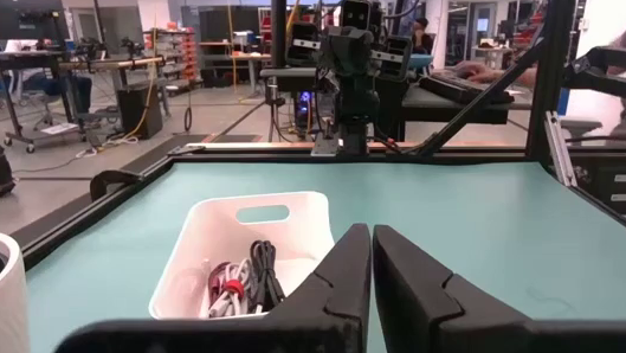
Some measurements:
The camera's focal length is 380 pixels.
Point column 215, row 159 sits deeper in the scene than point column 602, row 167, by 203 millimeters.
Given point column 578, row 211 and point column 191, row 278, the farther one from the lens is point column 578, row 211.
The photo places point column 252, row 263 at a depth of 417 millimeters.
